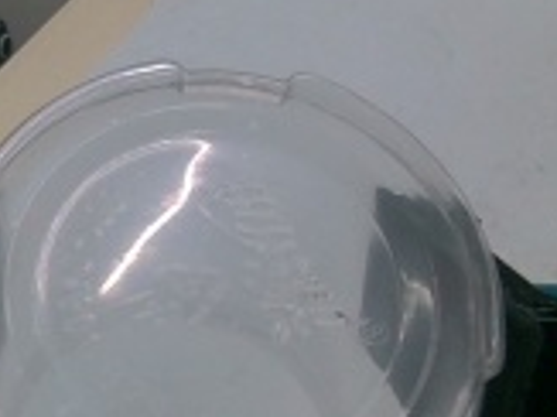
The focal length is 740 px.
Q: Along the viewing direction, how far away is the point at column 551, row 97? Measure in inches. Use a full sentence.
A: In camera coordinates, the point at column 551, row 97 has a depth of 19.9 inches.
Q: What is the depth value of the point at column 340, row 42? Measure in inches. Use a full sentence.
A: The range from the camera to the point at column 340, row 42 is 20.6 inches.
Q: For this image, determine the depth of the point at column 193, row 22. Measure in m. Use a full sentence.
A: Along the camera's viewing axis, the point at column 193, row 22 is 0.529 meters out.
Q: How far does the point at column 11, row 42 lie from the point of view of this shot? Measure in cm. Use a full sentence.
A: The point at column 11, row 42 appears at a camera distance of 138.0 centimeters.
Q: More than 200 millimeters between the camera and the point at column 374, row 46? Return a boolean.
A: True
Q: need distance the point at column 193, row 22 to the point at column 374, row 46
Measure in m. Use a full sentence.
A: The direct distance between the point at column 193, row 22 and the point at column 374, row 46 works out to 0.124 meters.
